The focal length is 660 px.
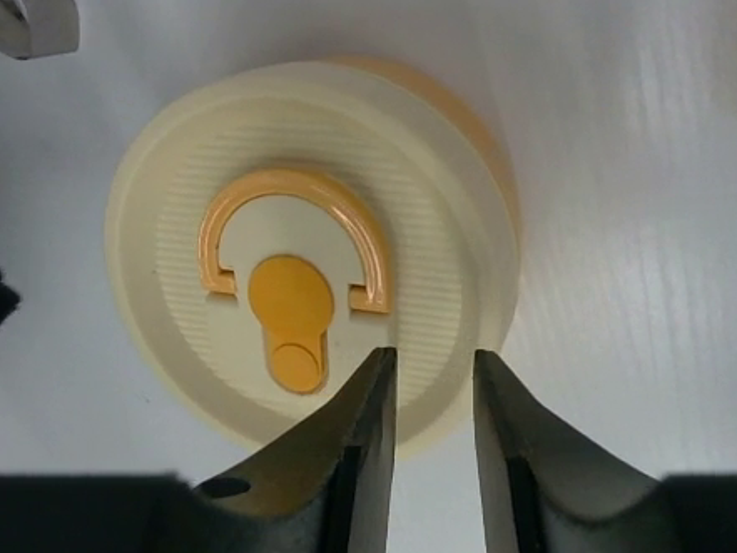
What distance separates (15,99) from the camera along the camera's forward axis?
258mm

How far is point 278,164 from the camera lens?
16.6 centimetres

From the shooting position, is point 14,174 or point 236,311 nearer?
point 236,311

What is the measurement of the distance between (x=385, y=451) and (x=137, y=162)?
10.1 cm

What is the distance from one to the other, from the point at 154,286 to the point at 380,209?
0.243 feet

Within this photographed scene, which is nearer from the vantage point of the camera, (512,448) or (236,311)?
(512,448)

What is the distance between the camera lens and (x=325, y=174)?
16.2 centimetres

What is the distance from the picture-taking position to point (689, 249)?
20.7 cm

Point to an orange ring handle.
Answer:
(294, 182)

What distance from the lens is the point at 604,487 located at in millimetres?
70

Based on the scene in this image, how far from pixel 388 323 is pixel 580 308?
89 millimetres

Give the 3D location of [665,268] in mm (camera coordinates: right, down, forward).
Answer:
(101, -3, 212)

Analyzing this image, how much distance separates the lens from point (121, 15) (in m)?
0.232

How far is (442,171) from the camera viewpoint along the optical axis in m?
0.152

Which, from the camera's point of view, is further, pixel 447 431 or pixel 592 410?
pixel 592 410

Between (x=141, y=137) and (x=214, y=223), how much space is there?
0.028 meters

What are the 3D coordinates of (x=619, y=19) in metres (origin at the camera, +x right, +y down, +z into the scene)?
(0.074, -0.077, 0.187)

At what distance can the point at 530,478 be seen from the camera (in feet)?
0.250
